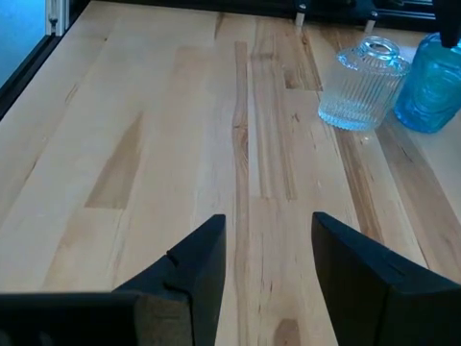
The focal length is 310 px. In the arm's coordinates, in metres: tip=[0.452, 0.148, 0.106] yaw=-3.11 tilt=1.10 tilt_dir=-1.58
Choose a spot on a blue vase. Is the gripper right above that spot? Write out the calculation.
Blue vase: pixel (452, 71)
Going straight down, the gripper lands at: (245, 324)
Gap right in the image ≈ 0.182 m
Gap up in the image ≈ 0.192 m
Image right, in the arm's axes = (cos(yaw), sin(yaw)) = (cos(-3.11), sin(-3.11)) = (-1.000, -0.032)
Image up, in the arm's axes = (-sin(yaw), cos(yaw)) = (0.032, -1.000)
Move = gap right × image right + gap up × image up = 0.182 × (-1.000, -0.032) + 0.192 × (0.032, -1.000) = (-0.176, -0.198) m
Target = tip + move = (0.452, 0.148) + (-0.176, -0.198) = (0.276, -0.050) m
Distance to move = √((-0.176)² + (-0.198)²) = 0.265 m
Lined up (within 0.02 m)? 0.265 ≥ 0.02, so no
